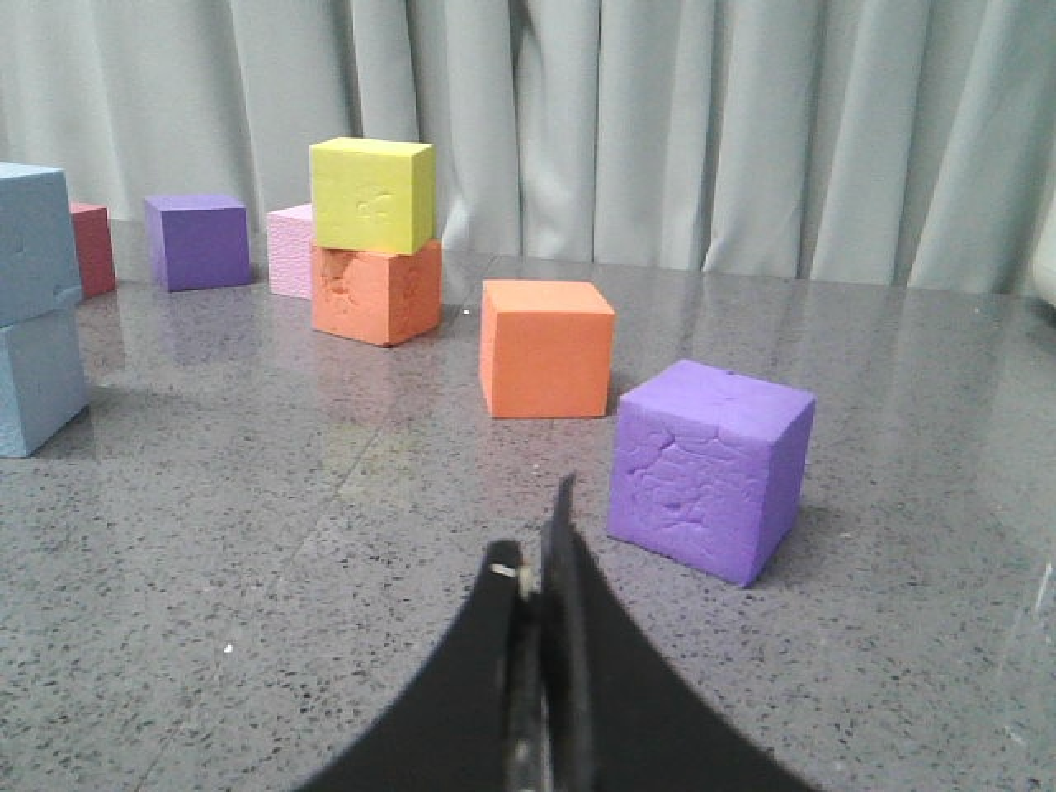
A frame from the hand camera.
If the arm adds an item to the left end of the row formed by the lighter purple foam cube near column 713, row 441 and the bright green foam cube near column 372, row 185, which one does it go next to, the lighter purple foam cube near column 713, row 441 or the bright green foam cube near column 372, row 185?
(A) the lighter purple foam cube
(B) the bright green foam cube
(B) the bright green foam cube
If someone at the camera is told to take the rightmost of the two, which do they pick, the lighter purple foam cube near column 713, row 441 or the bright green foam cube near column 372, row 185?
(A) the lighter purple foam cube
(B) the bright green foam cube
(A) the lighter purple foam cube
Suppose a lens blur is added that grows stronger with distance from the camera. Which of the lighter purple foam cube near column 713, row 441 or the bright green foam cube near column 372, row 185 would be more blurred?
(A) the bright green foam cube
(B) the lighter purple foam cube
(A) the bright green foam cube
